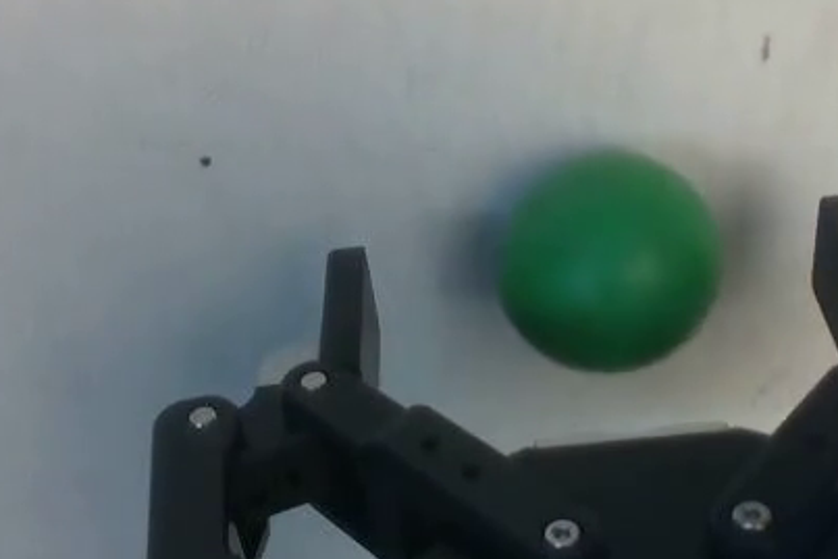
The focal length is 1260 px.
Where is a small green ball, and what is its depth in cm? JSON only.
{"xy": [608, 258], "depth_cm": 23.2}
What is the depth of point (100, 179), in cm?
26.6
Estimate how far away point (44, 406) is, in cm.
30.4
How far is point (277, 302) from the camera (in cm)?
28.5
